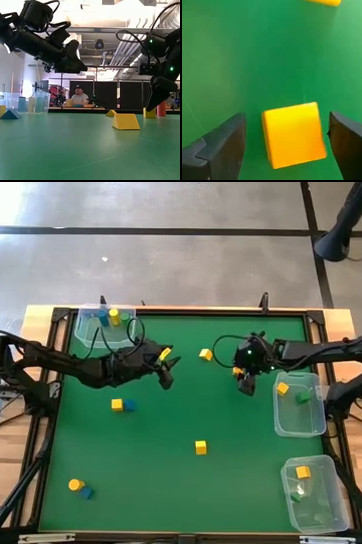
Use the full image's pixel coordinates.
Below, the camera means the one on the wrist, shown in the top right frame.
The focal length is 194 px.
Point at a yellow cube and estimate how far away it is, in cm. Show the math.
Location: (294, 134)
Edges: (288, 106), (298, 164)
Span in the image = √((298 - 288)² + (164 - 106)²) = 59 px
Actual span ≈ 3.2 cm
Depth = focal length · actual span / span in the image = 194 · 3.2 / 59 = 10.5 cm
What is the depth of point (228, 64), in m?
0.132
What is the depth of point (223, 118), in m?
0.125
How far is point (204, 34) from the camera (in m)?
0.133
